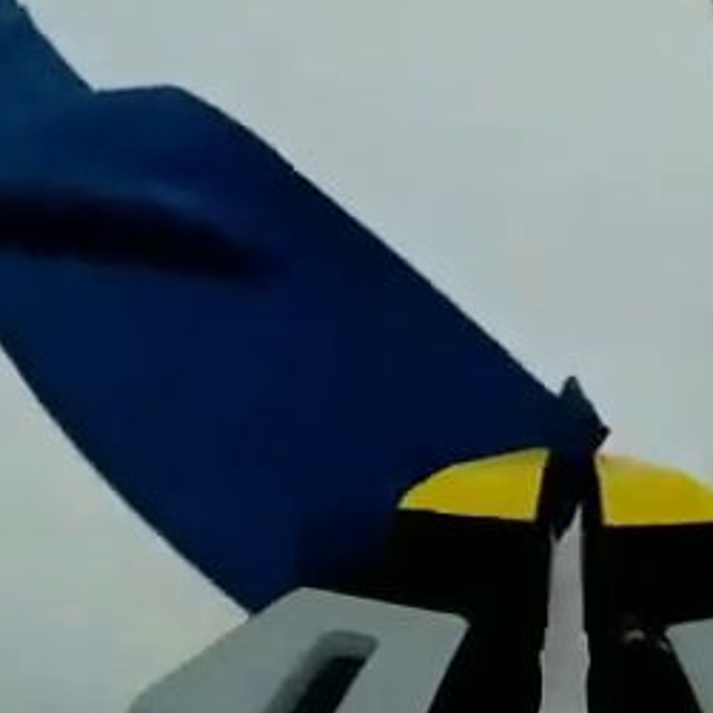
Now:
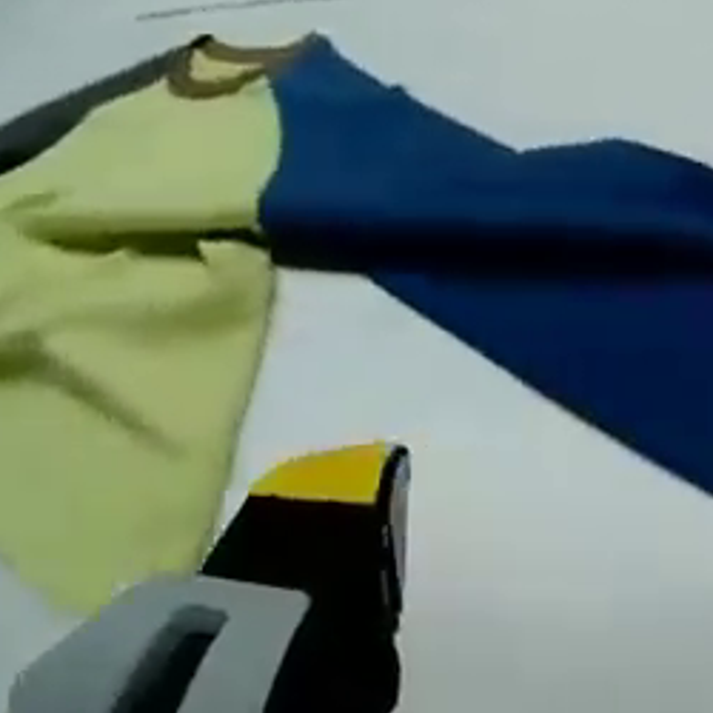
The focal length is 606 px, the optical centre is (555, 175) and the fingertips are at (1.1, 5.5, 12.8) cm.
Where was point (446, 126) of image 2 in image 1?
[47, 59]
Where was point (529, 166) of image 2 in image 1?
[79, 115]
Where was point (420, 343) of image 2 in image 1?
out of view
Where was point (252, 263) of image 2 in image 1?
out of view
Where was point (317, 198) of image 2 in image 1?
out of view
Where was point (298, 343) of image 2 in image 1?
out of view
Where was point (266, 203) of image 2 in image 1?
out of view
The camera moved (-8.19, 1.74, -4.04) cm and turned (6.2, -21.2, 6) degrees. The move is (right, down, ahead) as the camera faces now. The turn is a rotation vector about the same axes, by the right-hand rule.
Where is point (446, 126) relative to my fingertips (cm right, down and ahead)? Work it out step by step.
Match in image 1: (47, 59)
Lens distortion: too large to triangulate
Depth ≈ 28.9 cm
Right of the camera = (x - centre x) * depth / focal length = (446 - 555) * 28.9 / 606 = -5.2 cm
Down from the camera = (y - centre y) * depth / focal length = (126 - 175) * 28.9 / 606 = -2.3 cm
From the fingertips = (right, down, depth) - fingertips = (-5.2, -2.3, 28.9) - (1.1, 5.5, 12.8) = (-6.3, -7.8, 16.1) cm
Between the fingers? no
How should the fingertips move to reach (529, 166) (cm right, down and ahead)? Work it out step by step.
Match in image 1: (79, 115)
Lens distortion: too large to triangulate
Depth ≈ 24.3 cm
Right of the camera = (x - centre x) * depth / focal length = (529 - 555) * 24.3 / 606 = -1.0 cm
Down from the camera = (y - centre y) * depth / focal length = (166 - 175) * 24.3 / 606 = -0.4 cm
From the fingertips = (right, down, depth) - fingertips = (-1.0, -0.4, 24.3) - (1.1, 5.5, 12.8) = (-2.1, -5.9, 11.5) cm
Between the fingers? no
